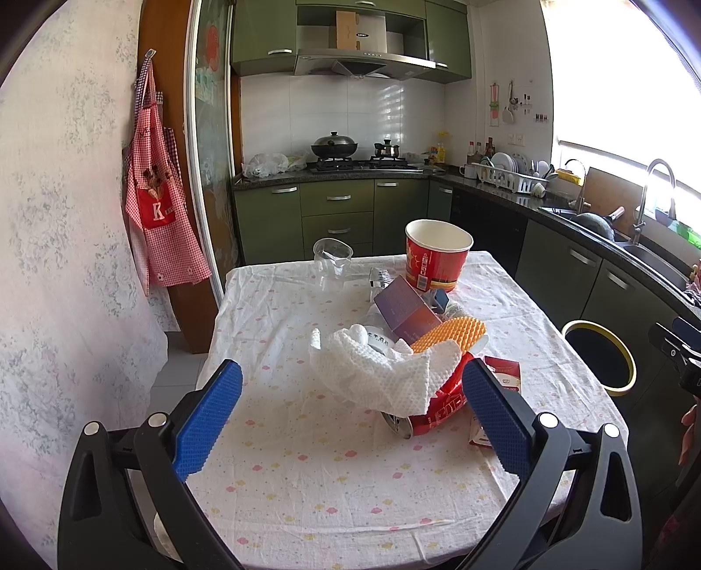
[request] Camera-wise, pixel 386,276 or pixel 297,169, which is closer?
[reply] pixel 386,276
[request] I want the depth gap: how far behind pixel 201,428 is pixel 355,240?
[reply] roughly 169.0 centimetres
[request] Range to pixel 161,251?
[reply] roughly 88.4 centimetres
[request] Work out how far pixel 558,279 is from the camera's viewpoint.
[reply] roughly 81.1 centimetres
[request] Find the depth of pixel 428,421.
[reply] roughly 21.7 centimetres
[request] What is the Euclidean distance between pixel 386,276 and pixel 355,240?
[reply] roughly 136.5 centimetres
